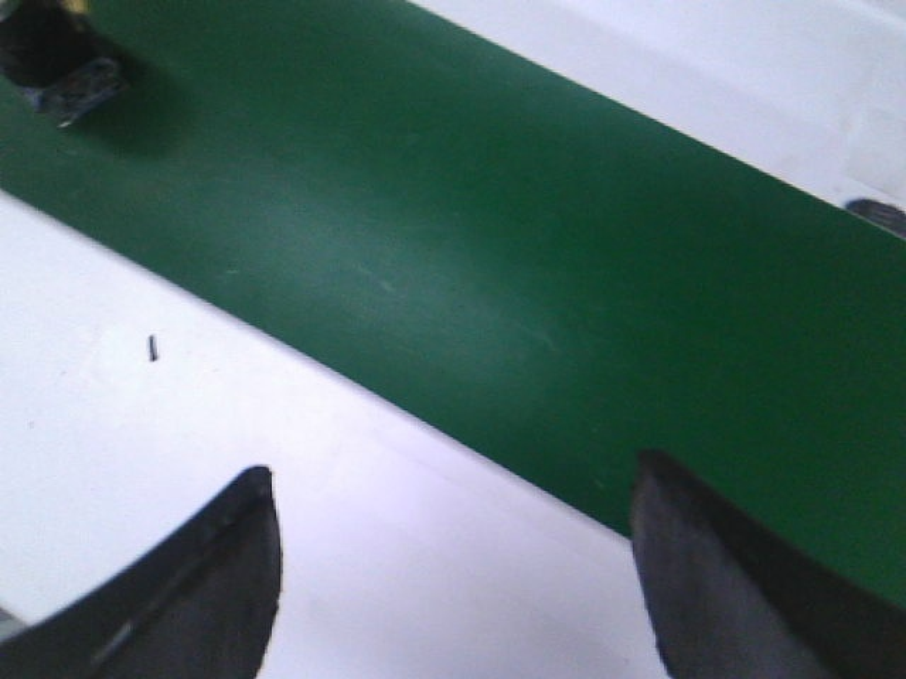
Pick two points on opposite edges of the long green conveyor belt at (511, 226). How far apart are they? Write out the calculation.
Actual span ≈ 14.4 cm
Edges: (420, 415), (578, 88)
Span in the image = sqrt((578 - 420)^2 + (415 - 88)^2) = 363 px
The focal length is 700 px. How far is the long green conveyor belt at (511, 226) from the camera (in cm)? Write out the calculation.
Distance from the camera = focal length * actual span / span in the image = 700 * 14.4 / 363 = 27.8 cm
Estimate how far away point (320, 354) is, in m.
0.263
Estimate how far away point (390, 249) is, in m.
0.271
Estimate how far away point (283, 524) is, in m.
0.322
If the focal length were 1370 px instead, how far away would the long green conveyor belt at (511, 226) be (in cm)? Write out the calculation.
Distance from the camera = focal length * actual span / span in the image = 1370 * 14.4 / 363 = 54.3 cm
